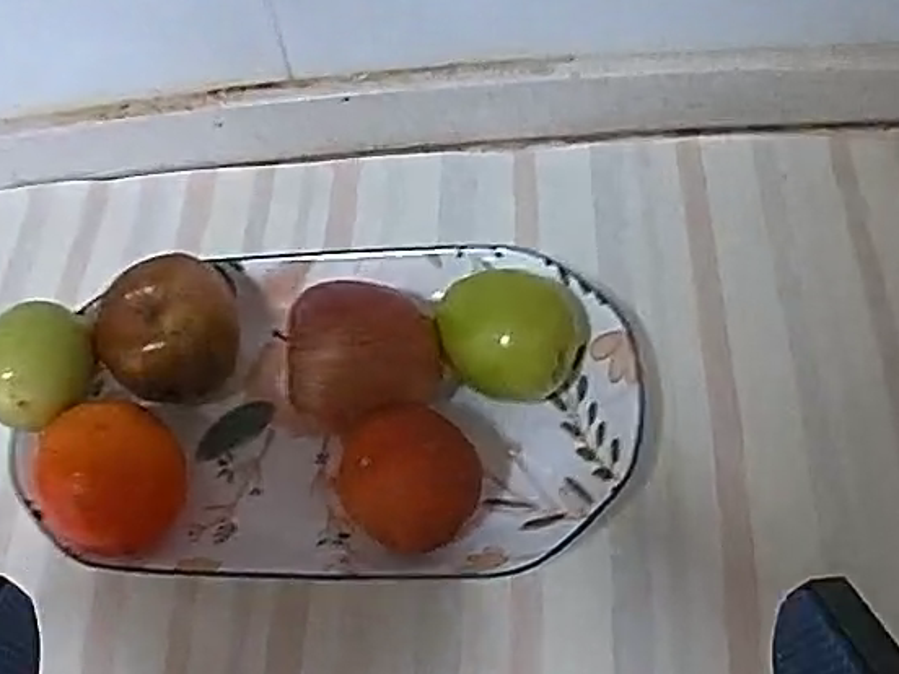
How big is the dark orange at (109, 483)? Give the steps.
Real size ≈ 6.3 cm
Edges: (109, 401), (109, 555)
Apparent size = 555 − 401 = 154 px
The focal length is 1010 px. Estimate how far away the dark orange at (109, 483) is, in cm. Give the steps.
Depth = focal length × real size / apparent size = 1010 × 6.3 / 154 = 41.3 cm
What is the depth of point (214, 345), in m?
0.42
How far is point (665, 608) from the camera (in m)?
0.37
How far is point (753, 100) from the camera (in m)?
0.50
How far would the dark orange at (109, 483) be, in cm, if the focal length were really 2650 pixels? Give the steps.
Depth = focal length × real size / apparent size = 2650 × 6.3 / 154 = 108.4 cm
